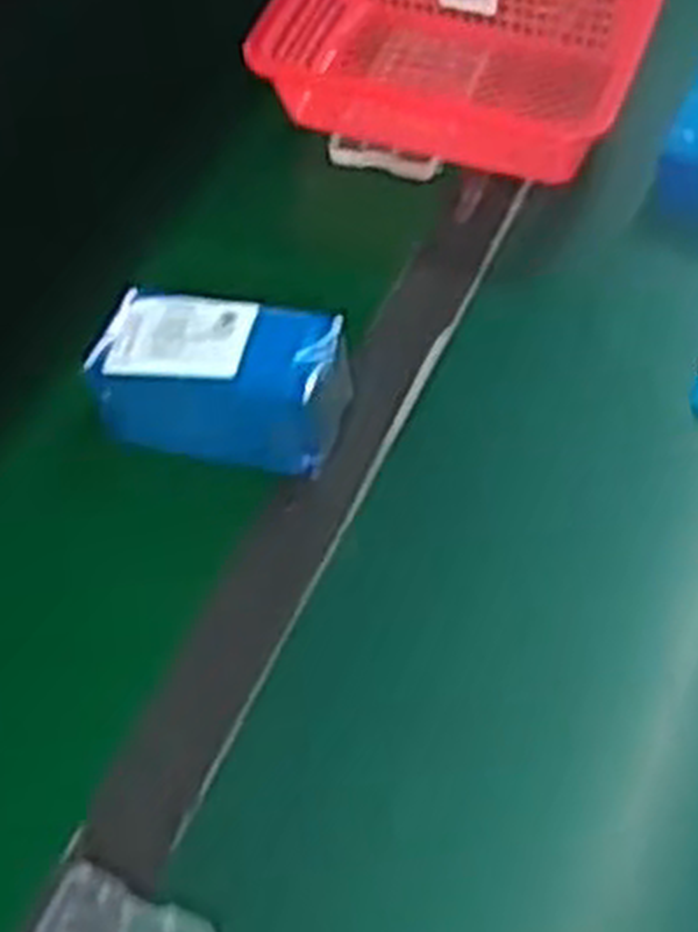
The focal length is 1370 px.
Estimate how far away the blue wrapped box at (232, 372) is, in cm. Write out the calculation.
Endpoints: (86, 357), (346, 403)
Physical size ≈ 13.2 cm
Apparent size = √((346 - 86)² + (403 - 357)²) = 264 px
Depth = focal length · physical size / apparent size = 1370 · 13.2 / 264 = 68.5 cm
